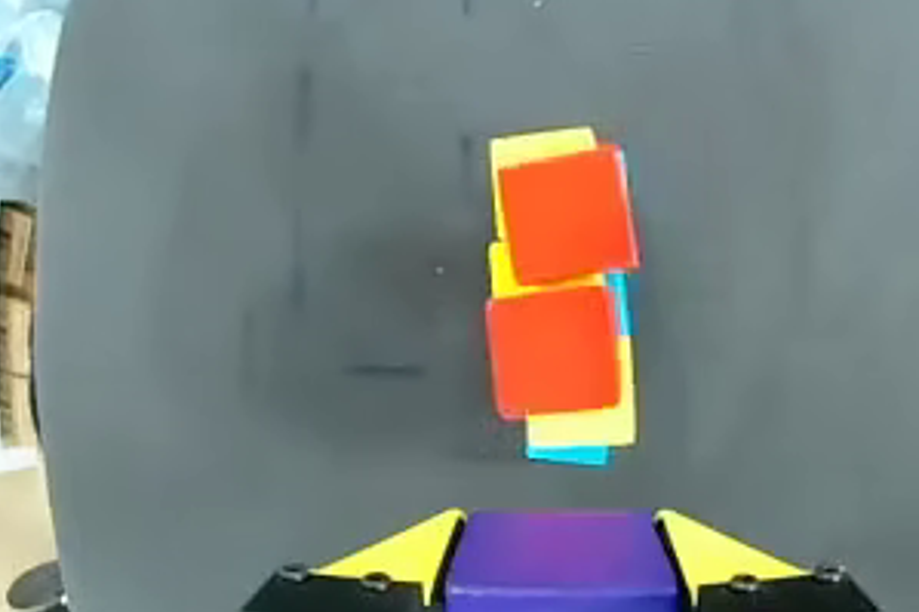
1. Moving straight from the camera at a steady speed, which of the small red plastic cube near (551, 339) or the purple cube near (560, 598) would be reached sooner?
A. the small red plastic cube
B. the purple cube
B
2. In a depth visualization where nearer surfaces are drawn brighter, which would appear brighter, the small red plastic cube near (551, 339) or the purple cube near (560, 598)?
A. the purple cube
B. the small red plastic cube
A
